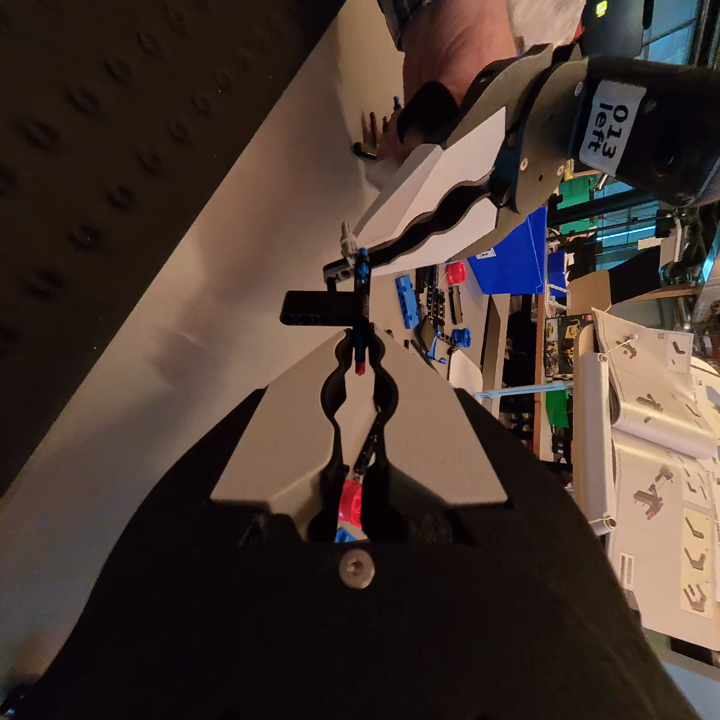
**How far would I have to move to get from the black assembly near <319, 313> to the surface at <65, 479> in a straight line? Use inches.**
4.6

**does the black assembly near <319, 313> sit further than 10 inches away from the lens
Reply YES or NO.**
NO

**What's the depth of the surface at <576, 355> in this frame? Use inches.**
16.0

